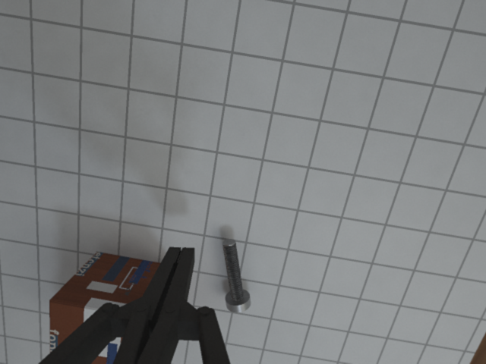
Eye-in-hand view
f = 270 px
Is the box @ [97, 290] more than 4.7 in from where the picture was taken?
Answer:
yes
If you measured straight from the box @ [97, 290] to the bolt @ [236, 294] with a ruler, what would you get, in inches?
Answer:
about 3.7 in
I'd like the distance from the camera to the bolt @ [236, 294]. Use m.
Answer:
about 0.200 m
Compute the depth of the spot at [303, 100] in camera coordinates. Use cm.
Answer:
about 17.9 cm
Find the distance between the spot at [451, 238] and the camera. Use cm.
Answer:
about 20.7 cm
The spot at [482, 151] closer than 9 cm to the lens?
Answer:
no
